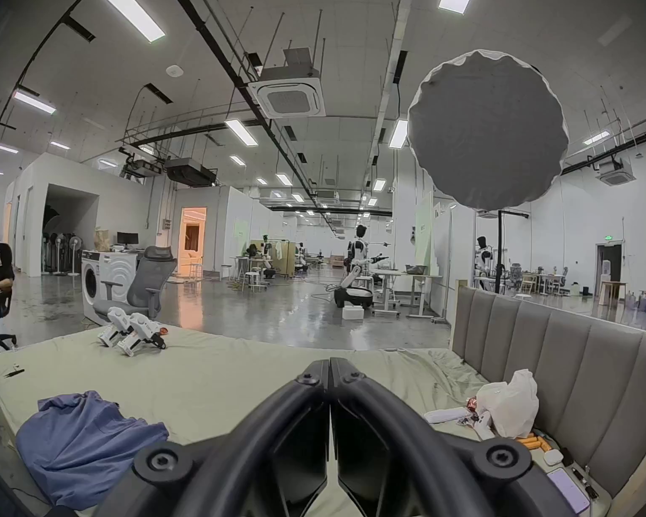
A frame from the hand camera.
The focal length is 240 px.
Of the surface at (231,357) and the surface at (257,296), the more remote from the camera is the surface at (257,296).
Of the surface at (346,191) and the surface at (409,217), the more remote from the camera is the surface at (346,191).
Of the surface at (343,113) and the surface at (427,216), the more remote from the camera is the surface at (343,113).
In the real scene, the surface at (188,148) and the surface at (231,357) are separated by 7.99 m, point to point.
Seen from the camera, the surface at (188,148) lies at a depth of 6.57 m.
The actual distance between the surface at (343,113) and the surface at (257,296) is close to 5.51 m.
The direct distance between the surface at (409,217) and the surface at (427,216) works out to 1.92 m.
